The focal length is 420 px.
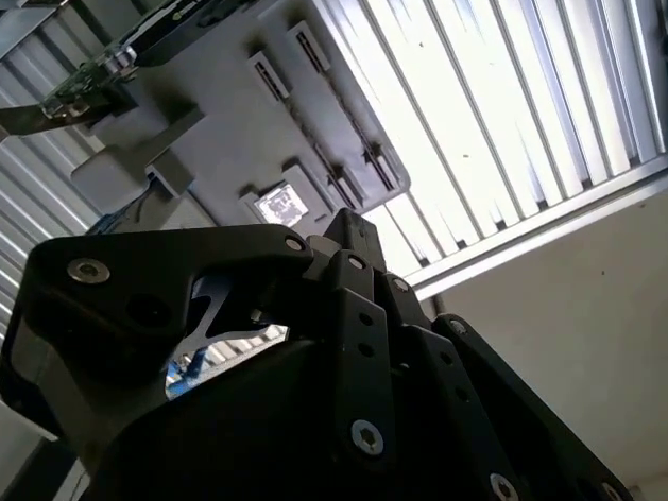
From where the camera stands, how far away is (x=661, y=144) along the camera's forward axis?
1.147 ft

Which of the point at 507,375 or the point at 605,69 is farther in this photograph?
the point at 605,69

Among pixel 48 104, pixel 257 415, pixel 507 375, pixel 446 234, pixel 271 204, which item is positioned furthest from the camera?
pixel 446 234

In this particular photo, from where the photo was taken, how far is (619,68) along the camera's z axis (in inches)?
12.60

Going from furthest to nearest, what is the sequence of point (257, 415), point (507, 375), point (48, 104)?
point (48, 104)
point (507, 375)
point (257, 415)

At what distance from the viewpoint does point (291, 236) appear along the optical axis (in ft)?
0.383

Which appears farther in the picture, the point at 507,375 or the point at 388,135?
the point at 388,135

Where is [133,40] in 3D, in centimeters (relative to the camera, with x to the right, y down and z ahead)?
(-11.7, -12.2, 24.2)

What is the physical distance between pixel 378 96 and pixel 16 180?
13.11 inches

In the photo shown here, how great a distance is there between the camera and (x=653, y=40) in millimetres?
309

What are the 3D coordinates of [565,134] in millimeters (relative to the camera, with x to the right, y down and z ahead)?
(194, -97, 348)

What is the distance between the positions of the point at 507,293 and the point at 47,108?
4.242ft

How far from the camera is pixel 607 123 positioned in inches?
13.50

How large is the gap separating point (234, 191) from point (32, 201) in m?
0.194

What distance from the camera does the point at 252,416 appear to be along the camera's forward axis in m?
0.067

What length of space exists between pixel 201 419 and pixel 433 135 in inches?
12.94

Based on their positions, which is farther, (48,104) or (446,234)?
(446,234)

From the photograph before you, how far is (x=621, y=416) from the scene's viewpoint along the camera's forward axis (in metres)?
1.616

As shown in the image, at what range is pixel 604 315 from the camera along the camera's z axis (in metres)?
1.365

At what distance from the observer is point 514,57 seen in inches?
12.47

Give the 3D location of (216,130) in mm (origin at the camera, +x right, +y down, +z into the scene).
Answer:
(-97, -99, 343)

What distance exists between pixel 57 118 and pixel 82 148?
3.97 inches

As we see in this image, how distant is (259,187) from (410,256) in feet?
0.522
